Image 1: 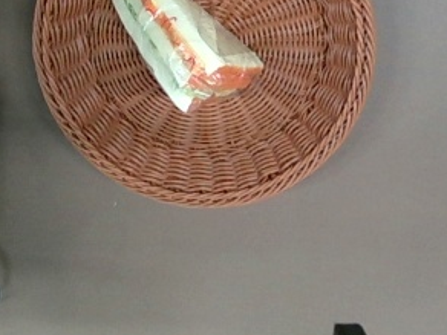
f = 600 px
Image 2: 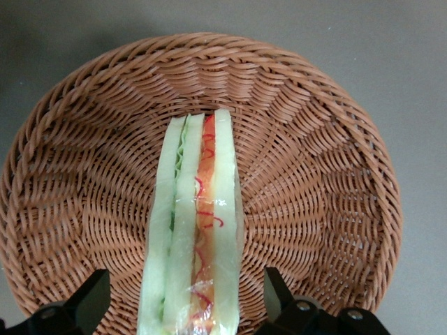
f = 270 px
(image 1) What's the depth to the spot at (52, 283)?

approx. 0.672 meters

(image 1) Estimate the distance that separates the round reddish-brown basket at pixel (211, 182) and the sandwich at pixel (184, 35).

approx. 0.170 meters

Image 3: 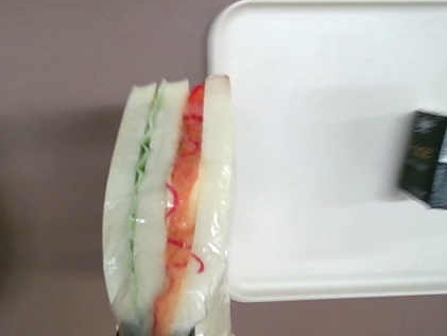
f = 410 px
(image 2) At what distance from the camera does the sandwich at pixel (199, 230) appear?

approx. 0.147 meters

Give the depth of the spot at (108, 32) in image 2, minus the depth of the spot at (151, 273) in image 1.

-0.444 meters

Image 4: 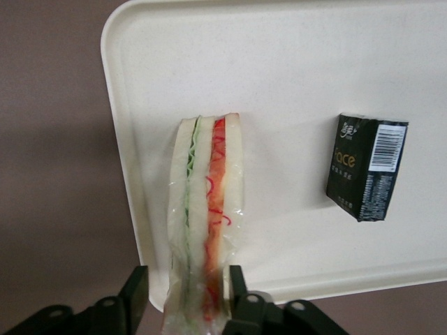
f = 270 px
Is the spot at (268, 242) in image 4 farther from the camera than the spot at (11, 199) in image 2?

yes

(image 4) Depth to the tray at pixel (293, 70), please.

approx. 0.220 meters

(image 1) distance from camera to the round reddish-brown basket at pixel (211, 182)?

approx. 0.571 meters

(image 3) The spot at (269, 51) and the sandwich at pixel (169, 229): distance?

approx. 0.243 meters

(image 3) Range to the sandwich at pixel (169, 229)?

approx. 0.143 meters

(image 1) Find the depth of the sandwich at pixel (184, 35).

approx. 0.445 meters

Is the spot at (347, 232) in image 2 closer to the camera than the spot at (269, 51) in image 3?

yes

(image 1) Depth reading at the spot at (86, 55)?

approx. 0.548 meters

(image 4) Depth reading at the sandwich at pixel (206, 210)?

approx. 0.157 meters

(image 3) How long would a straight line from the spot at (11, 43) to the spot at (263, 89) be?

approx. 0.212 meters

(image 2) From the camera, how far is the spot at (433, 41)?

approx. 0.225 meters

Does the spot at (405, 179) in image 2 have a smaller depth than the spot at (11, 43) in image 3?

yes

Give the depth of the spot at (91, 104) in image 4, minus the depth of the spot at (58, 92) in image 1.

-0.313 meters

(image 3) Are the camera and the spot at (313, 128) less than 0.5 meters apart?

yes

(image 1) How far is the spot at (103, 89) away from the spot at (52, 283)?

approx. 0.238 meters

